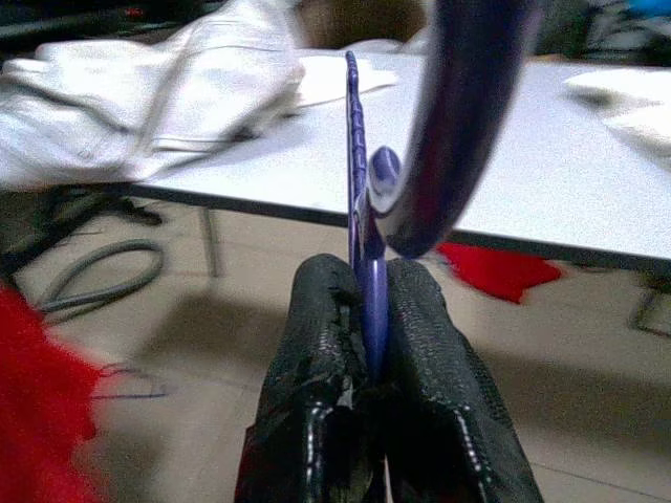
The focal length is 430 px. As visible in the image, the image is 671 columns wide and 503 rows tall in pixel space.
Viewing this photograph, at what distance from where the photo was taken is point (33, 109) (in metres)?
0.347

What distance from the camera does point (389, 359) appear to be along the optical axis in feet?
0.217

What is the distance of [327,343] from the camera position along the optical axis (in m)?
0.063

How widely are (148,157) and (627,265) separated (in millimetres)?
407

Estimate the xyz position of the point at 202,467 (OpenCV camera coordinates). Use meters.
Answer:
(-0.270, 0.448, 0.859)

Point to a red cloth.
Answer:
[499,268]

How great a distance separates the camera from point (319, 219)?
351 mm

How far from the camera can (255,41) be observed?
452mm

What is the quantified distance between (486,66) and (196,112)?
41.1 centimetres

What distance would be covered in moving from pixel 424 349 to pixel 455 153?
30 millimetres

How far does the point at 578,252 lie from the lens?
1.012 feet

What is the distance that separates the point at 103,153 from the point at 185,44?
15.2 cm

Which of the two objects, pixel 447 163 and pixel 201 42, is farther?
pixel 201 42

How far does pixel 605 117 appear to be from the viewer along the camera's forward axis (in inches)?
21.92

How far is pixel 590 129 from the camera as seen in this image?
524mm

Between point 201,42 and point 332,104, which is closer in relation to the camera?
point 201,42

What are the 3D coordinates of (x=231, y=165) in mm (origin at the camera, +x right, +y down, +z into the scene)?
(-107, -83, 433)
